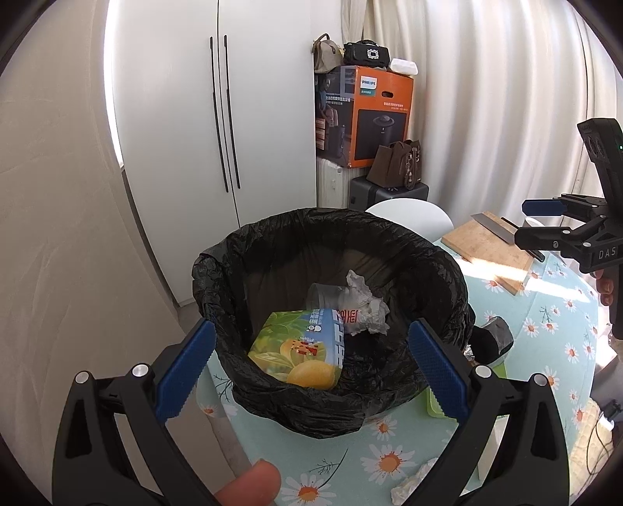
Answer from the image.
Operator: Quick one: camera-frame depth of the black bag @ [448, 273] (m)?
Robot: approx. 0.208 m
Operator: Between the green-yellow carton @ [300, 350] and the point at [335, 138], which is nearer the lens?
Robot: the green-yellow carton @ [300, 350]
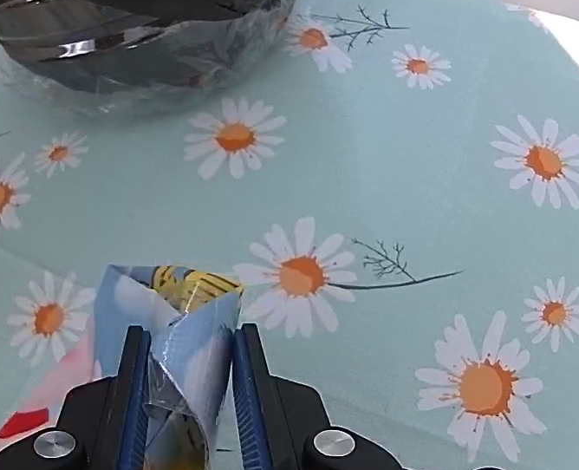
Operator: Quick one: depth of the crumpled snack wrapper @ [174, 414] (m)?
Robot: approx. 0.109 m
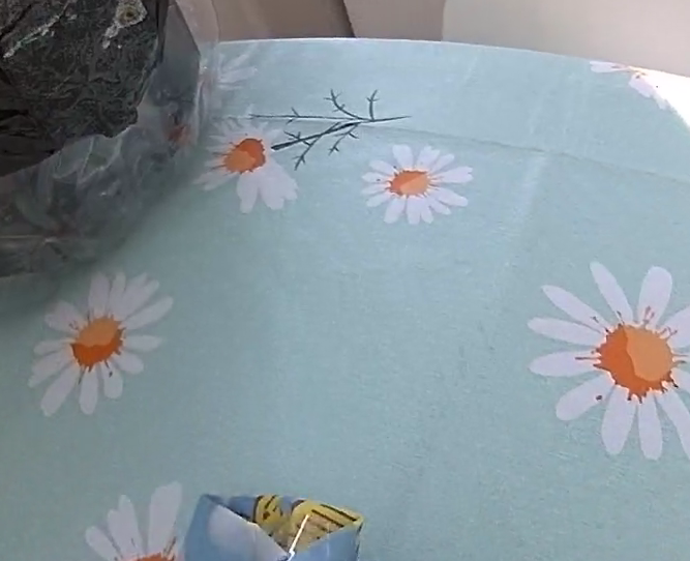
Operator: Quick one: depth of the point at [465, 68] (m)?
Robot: approx. 0.271 m
